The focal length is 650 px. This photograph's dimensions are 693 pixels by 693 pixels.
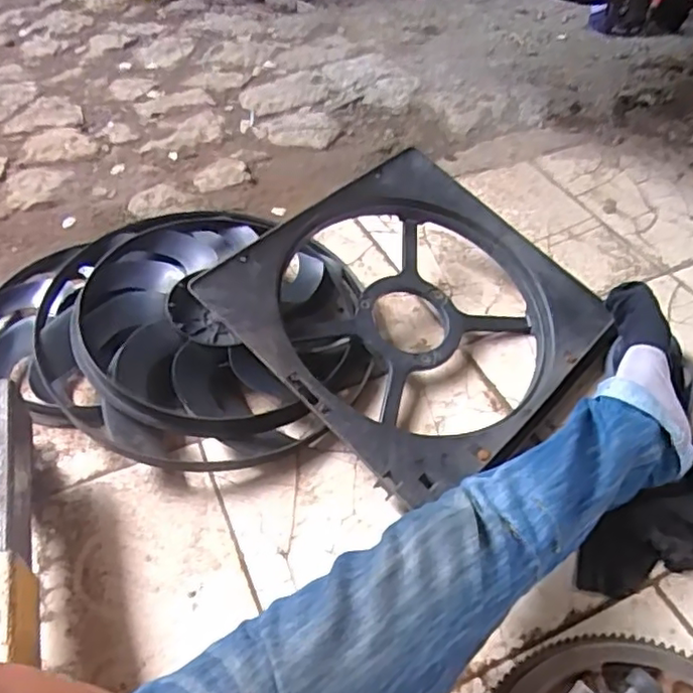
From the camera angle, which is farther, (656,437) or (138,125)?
(138,125)

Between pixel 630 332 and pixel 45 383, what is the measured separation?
78.3 cm

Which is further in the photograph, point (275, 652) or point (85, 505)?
point (85, 505)

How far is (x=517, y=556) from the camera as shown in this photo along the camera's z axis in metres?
0.580

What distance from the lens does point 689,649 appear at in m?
0.652

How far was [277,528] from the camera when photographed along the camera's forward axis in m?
0.779

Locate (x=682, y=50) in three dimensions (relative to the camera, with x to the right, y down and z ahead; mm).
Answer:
(835, -735, 1606)

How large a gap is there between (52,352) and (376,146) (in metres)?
0.857

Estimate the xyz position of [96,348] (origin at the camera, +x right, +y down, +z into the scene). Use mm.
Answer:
(-338, 2, 871)

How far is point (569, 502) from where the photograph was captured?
0.646 metres

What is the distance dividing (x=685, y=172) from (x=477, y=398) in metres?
0.724

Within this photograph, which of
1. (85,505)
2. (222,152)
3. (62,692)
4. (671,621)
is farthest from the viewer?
(222,152)

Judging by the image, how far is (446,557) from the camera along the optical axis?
52.7cm

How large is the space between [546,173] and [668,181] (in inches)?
8.93

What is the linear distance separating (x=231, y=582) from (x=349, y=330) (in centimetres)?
36.7

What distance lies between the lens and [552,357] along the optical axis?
91.2 cm

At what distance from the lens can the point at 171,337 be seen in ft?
2.869

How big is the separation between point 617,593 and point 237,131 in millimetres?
1231

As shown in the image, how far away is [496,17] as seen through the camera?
196.8 centimetres

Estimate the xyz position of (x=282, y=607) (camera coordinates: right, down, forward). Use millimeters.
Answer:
(-48, 196, 484)

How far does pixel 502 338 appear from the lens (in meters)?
0.983

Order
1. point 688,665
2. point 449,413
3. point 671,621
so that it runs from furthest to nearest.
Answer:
1. point 449,413
2. point 671,621
3. point 688,665

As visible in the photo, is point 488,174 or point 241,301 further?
point 488,174
